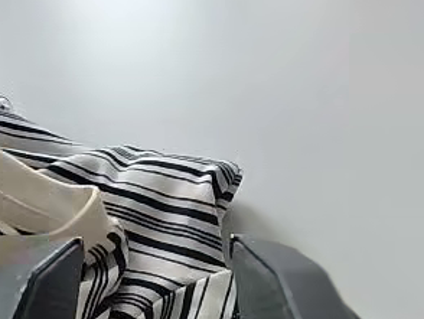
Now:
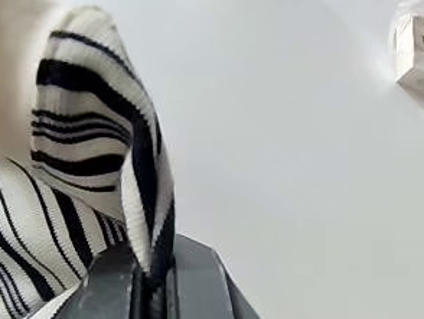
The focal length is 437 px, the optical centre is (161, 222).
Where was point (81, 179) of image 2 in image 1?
moved
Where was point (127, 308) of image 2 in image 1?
on the gripper
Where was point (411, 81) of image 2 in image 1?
out of view
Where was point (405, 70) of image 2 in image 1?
out of view
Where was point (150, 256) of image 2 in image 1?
moved
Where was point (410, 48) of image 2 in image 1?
out of view
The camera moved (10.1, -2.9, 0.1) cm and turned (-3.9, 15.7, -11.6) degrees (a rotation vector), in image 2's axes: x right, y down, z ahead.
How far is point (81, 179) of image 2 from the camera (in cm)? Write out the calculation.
Same point in image 1: it moved, so can't triangulate
Depth ≈ 9.1 cm
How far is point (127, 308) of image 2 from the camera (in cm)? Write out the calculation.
Same point in image 1: it moves with the camera, so can't triangulate
Depth ≈ 6.8 cm
